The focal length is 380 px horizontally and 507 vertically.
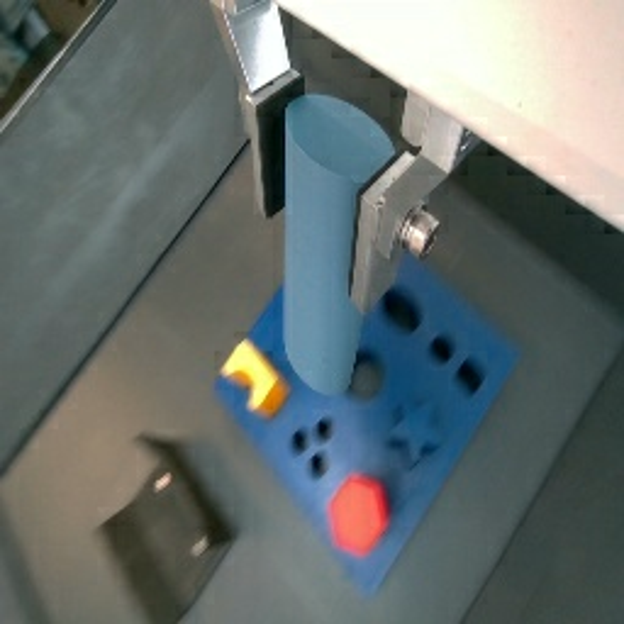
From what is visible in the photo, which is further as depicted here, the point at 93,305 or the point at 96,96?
the point at 93,305

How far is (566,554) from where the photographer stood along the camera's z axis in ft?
1.123

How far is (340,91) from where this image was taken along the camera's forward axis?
550 mm

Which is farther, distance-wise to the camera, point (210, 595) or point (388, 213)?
point (210, 595)

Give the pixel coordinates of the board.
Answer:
[391, 427]

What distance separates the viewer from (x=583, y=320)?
40.8 cm

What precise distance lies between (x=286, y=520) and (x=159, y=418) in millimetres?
193

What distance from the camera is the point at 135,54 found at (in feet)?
1.627

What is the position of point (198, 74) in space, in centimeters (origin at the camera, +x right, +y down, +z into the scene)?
(-14.8, -24.8, 52.5)

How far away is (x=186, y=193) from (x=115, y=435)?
26.5cm

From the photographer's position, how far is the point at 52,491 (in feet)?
1.631

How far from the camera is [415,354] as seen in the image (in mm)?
389

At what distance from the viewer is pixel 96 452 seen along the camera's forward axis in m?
0.497

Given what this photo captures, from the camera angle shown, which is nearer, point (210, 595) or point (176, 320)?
point (210, 595)

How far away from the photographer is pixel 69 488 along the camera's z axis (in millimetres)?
493

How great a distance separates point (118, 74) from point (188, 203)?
0.149 m

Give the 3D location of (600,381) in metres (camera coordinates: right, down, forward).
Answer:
(0.307, 0.054, 0.391)

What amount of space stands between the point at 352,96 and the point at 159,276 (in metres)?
0.336
